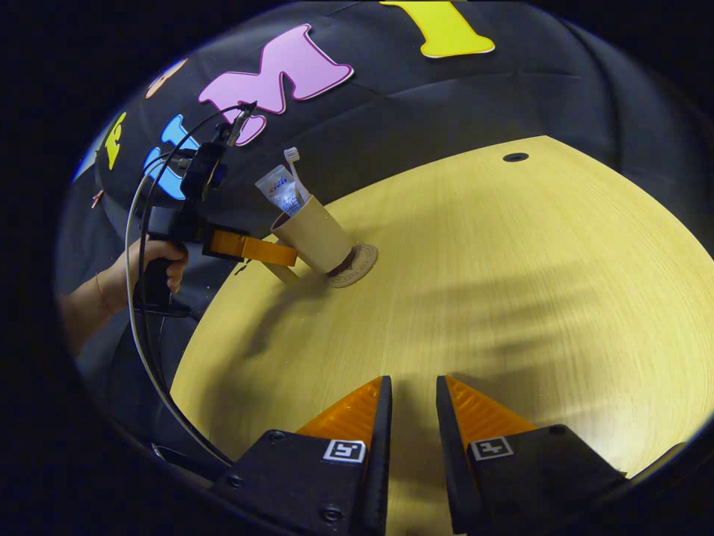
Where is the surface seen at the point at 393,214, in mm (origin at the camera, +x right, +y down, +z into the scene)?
(64, -109, 415)

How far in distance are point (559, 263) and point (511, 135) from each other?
1.492ft

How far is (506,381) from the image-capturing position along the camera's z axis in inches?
5.01

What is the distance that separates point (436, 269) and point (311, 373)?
0.198m

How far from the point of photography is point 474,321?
181mm

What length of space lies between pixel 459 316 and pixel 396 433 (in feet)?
0.425

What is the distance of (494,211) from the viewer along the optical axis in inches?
10.63

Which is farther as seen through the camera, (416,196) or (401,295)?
(416,196)

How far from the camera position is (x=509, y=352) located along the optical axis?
14.2 centimetres

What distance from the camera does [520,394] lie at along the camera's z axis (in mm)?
113

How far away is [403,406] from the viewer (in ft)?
0.524

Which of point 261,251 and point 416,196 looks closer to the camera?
point 261,251

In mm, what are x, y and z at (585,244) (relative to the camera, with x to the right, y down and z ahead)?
(219, -29, 151)

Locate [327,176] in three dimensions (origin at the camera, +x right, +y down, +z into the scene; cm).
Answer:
(-8.7, -27.4, 59.5)

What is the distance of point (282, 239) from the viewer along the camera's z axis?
1.030 feet

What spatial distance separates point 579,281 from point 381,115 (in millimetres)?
516

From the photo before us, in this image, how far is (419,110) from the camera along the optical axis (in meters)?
0.404

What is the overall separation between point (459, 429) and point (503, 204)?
1.008 ft

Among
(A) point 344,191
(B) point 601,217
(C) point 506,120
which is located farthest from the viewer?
(A) point 344,191

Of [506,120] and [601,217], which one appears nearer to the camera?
[601,217]

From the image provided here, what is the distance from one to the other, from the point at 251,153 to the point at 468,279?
0.625 m

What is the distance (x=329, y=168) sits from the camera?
57.2cm

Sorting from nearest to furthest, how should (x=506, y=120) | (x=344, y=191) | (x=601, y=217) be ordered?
(x=601, y=217) → (x=506, y=120) → (x=344, y=191)
